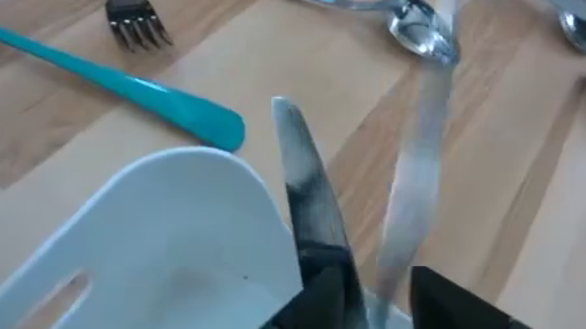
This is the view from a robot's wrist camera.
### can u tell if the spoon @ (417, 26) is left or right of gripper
right

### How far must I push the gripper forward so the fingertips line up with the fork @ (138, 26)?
12.6 centimeters

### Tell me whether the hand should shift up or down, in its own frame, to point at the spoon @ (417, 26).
up

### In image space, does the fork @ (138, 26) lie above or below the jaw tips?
above

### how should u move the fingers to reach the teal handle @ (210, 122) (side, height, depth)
left 7.0 centimeters; up 2.7 centimeters; forward 10.2 centimeters

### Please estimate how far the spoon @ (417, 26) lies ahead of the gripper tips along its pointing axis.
18.0 centimeters

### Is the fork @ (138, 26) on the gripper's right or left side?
left

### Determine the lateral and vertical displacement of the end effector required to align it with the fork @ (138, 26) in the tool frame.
left 10.8 centimeters; up 7.0 centimeters

